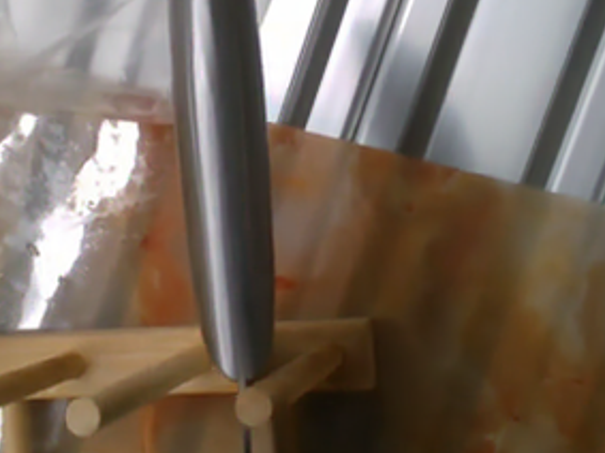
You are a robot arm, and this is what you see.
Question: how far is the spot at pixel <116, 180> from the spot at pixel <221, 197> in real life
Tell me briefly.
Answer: Close to 127 mm.

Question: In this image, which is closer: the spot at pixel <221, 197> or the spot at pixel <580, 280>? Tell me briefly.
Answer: The spot at pixel <221, 197> sits closer.

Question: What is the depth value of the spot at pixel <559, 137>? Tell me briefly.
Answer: I'd estimate 302 mm.

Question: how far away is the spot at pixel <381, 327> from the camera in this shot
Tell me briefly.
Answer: 312 mm, roughly.

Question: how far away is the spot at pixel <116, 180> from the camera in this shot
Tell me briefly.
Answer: Its depth is about 329 mm.

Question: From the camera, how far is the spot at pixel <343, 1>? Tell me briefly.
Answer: Roughly 315 mm.

